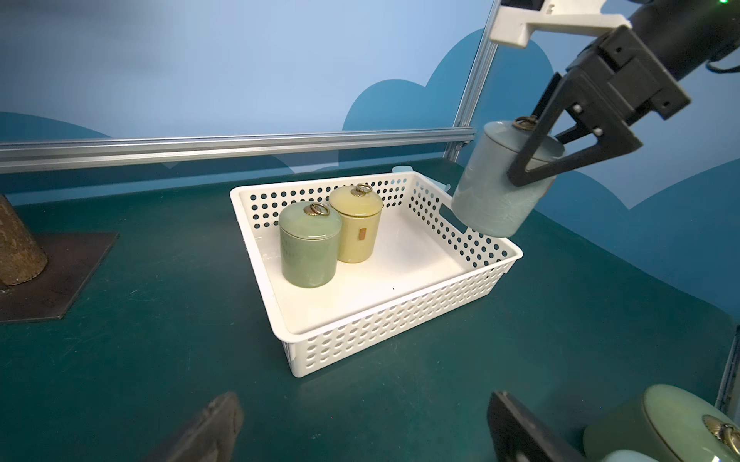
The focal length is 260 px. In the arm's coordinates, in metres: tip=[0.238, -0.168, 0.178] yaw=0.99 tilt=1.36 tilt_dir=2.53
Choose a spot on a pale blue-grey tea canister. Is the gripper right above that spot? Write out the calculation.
Pale blue-grey tea canister: pixel (496, 188)
Going straight down, the gripper lands: below the picture
Error right in the picture ≈ 0.122 m
Error up in the picture ≈ 0.178 m
Picture right, in the arm's axes = (cos(yaw), sin(yaw)) = (cos(0.99), sin(0.99)) = (0.549, 0.836)
Picture up, in the arm's axes = (-sin(yaw), cos(yaw)) = (-0.836, 0.549)
Move = error right × picture right + error up × picture up = 0.122 × (0.549, 0.836) + 0.178 × (-0.836, 0.549) = (-0.082, 0.200) m
New position = tip + move = (0.238, -0.168) + (-0.082, 0.200) = (0.156, 0.032) m
Distance to move = √((-0.082)² + 0.200²) = 0.216 m
Lined up (within 0.02 m)? 0.216 ≥ 0.02, so no
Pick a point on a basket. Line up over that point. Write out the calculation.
Basket: pixel (380, 332)
Going straight down, the gripper lands: below the picture
Error right in the picture ≈ 0.039 m
Error up in the picture ≈ 0.128 m
Picture right, in the arm's axes = (cos(yaw), sin(yaw)) = (cos(0.99), sin(0.99)) = (0.549, 0.836)
Picture up, in the arm's axes = (-sin(yaw), cos(yaw)) = (-0.836, 0.549)
Move = error right × picture right + error up × picture up = 0.039 × (0.549, 0.836) + 0.128 × (-0.836, 0.549) = (-0.086, 0.103) m
New position = tip + move = (0.238, -0.168) + (-0.086, 0.103) = (0.152, -0.065) m
Distance to move = √((-0.086)² + 0.103²) = 0.134 m
Lined up already (within 0.02 m)? 0.134 ≥ 0.02, so no
